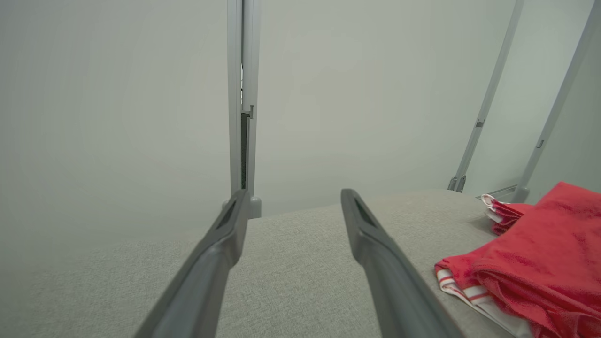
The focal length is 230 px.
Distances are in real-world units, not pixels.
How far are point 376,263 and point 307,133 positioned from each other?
639 mm

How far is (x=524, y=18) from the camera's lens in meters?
0.890

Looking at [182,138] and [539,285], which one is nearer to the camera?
[539,285]

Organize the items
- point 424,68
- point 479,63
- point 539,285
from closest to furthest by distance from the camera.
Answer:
point 539,285
point 424,68
point 479,63

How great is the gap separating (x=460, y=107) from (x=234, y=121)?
36.14 inches

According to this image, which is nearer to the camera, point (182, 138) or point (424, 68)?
point (182, 138)

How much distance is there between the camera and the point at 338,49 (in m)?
0.627

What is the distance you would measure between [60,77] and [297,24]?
20.03 inches

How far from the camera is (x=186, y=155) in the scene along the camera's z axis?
1.873 feet

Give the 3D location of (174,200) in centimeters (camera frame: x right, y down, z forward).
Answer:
(-33.1, 5.8, 60.0)

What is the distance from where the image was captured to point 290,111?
0.642 m

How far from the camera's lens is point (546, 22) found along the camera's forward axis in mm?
952

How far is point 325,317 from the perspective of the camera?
0.678 ft

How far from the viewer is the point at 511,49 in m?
0.923

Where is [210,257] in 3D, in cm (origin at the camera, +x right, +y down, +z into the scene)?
(-2.7, 2.4, 6.9)

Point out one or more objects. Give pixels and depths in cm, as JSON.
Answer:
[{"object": "garment", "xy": [540, 263], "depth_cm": 20.8}, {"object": "metal post", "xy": [241, 117], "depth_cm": 60.6}]

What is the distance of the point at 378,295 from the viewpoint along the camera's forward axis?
68 mm

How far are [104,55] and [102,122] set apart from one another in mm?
134
